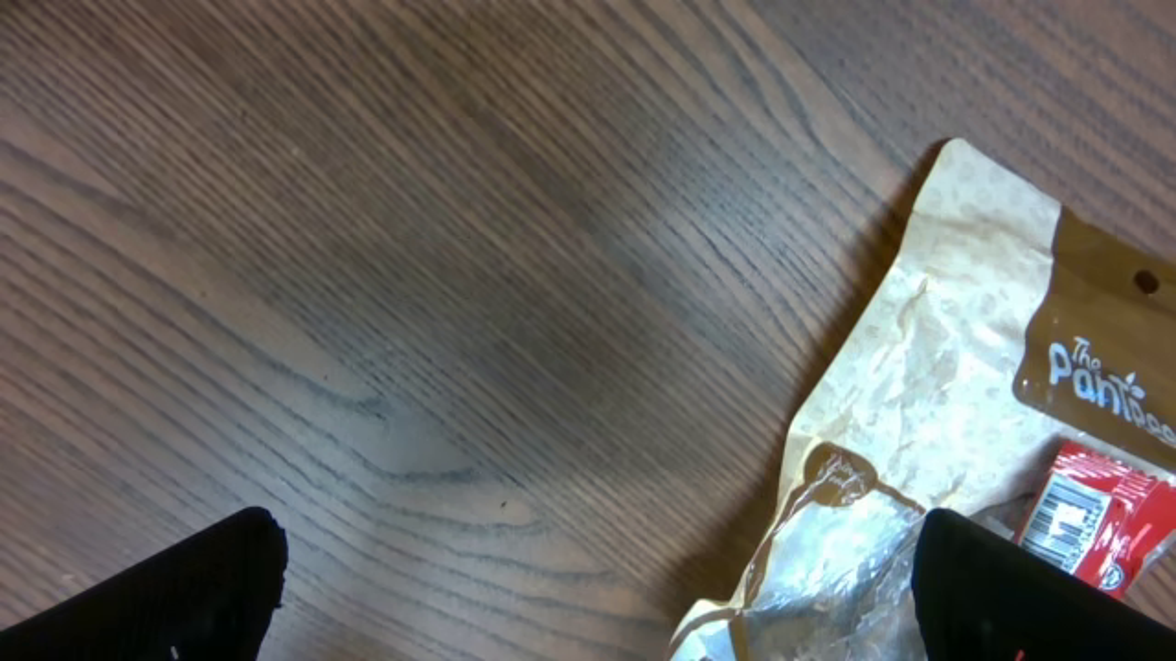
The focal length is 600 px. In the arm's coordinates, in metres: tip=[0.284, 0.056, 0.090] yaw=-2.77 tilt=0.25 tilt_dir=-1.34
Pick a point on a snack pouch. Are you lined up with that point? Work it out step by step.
Snack pouch: pixel (1006, 357)
Where the gripper would land: (574, 373)
Error right in the picture ≈ 0.122 m
Error up in the picture ≈ 0.014 m
Picture right, in the arm's axes = (cos(yaw), sin(yaw)) = (cos(-2.77), sin(-2.77)) = (-0.932, -0.363)
Picture up, in the arm's axes = (-sin(yaw), cos(yaw)) = (0.363, -0.932)
Move = error right × picture right + error up × picture up = 0.122 × (-0.932, -0.363) + 0.014 × (0.363, -0.932) = (-0.109, -0.057) m
Goal = tip + move = (0.284, 0.056) + (-0.109, -0.057) = (0.175, -0.001) m
Distance to move = √((-0.109)² + (-0.057)²) = 0.123 m
Lined up (within 0.02 m)? 0.123 ≥ 0.02, so no
